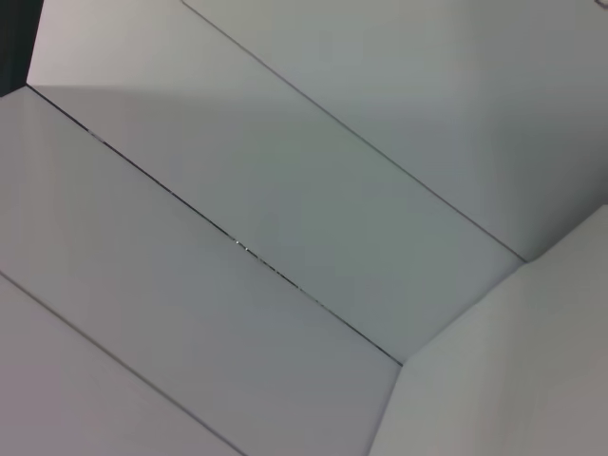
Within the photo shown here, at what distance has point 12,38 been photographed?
194.5 centimetres

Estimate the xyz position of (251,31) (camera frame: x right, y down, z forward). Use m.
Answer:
(-0.101, -0.343, 1.000)

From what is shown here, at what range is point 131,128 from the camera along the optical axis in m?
1.18

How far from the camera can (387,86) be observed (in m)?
0.98

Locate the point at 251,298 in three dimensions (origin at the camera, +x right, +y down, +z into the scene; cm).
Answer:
(-12.2, 14.4, 120.3)

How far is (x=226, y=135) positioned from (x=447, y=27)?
0.46 meters

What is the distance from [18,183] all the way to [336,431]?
777 mm

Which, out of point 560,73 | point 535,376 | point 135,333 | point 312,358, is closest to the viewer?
point 535,376

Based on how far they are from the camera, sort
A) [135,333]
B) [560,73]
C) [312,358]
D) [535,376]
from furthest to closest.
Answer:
[312,358] → [135,333] → [560,73] → [535,376]

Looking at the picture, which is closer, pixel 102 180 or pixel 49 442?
pixel 49 442

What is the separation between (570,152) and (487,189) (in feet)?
0.47

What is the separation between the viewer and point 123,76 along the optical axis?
44.38 inches

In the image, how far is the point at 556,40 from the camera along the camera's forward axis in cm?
85.8

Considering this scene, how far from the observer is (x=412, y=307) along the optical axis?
3.938 ft

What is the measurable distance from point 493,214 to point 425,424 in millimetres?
386

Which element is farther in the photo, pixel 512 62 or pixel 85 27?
pixel 85 27

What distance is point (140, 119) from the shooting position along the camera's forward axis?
1165 millimetres

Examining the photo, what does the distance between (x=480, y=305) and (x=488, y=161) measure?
29.6 cm

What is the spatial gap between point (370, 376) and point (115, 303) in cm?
54.5

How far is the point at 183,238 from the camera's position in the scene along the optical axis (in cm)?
120.9

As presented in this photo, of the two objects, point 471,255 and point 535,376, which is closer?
point 535,376

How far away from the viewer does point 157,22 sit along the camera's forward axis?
3.436 feet

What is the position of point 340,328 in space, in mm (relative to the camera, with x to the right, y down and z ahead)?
(68, 217, 1268)
